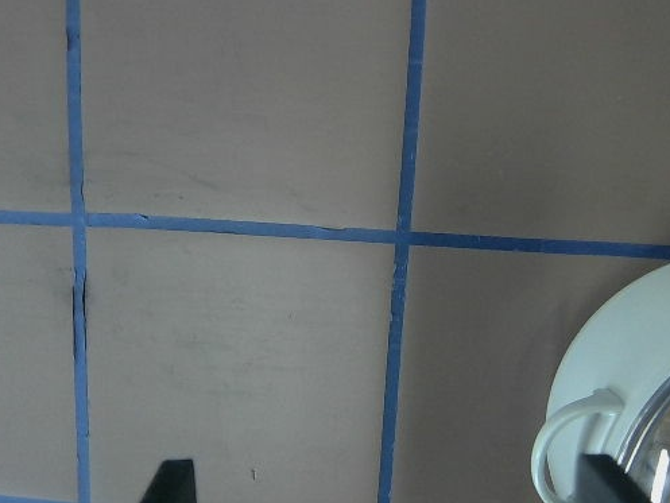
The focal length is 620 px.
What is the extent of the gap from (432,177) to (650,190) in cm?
14.8

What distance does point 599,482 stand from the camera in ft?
0.436

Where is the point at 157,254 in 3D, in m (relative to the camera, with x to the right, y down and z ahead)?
(-0.132, 0.002, 0.461)

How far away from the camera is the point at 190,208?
453 mm

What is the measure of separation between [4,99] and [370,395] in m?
0.344

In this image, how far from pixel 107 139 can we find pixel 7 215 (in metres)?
0.098

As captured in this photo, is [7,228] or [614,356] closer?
[614,356]

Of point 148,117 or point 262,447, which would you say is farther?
point 262,447

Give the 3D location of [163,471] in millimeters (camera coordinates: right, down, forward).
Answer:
(-38, 49, 140)

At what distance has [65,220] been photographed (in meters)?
0.462

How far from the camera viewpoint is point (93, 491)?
0.502m

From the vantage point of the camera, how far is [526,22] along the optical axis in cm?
41.2

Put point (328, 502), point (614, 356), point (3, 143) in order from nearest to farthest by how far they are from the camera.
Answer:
point (614, 356)
point (3, 143)
point (328, 502)

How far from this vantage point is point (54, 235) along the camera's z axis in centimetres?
46.5

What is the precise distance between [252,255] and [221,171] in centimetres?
6.4

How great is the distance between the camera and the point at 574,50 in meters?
0.412

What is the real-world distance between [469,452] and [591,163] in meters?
0.228

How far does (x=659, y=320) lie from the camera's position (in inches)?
13.79

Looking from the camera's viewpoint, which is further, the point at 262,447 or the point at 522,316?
the point at 262,447

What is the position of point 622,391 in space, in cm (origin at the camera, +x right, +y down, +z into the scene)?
(15.5, 7.6, 33.7)

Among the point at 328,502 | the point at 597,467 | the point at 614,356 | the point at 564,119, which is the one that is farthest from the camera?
the point at 328,502

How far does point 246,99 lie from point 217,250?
11.0 cm

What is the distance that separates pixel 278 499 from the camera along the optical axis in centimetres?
49.0
